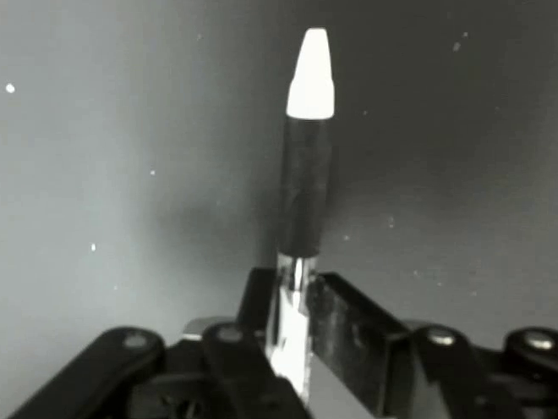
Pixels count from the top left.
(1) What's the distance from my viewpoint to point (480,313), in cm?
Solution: Close to 22.6 centimeters.
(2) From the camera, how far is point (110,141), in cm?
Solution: About 20.3 centimeters.
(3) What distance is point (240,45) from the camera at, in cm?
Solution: It's about 20.1 centimeters away.
